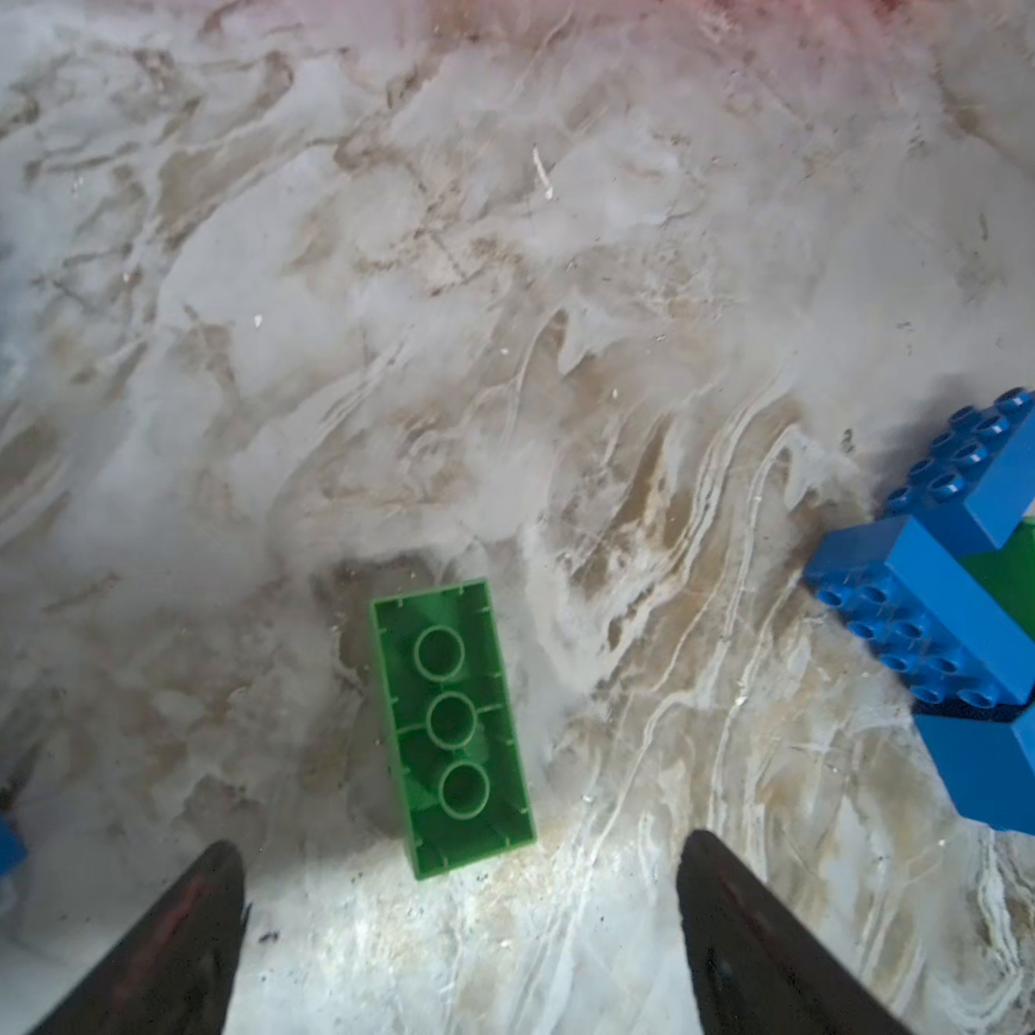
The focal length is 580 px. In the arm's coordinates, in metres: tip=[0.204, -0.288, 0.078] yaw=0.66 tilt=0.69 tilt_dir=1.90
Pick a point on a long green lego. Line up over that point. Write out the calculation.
Long green lego: at (454, 725)
Going straight down, the gripper lands at: (398, 805)
Error right in the image ~ 0.014 m
Error up in the image ~ 0.017 m
Image right, in the arm's axes = (cos(yaw), sin(yaw)) = (cos(0.66), sin(0.66)) = (0.790, 0.613)
Image up, in the arm's axes = (-sin(yaw), cos(yaw)) = (-0.613, 0.790)
Move = error right * image right + error up * image up = 0.014 * (0.790, 0.613) + 0.017 * (-0.613, 0.790) = (0.001, 0.022) m
Target = tip + move = (0.204, -0.288) + (0.001, 0.022) = (0.205, -0.266) m
Length of the move = sqrt(0.001**2 + 0.022**2) = 0.022 m
Lined up to begin with (within 0.02 m)? 0.022 >= 0.02, so no
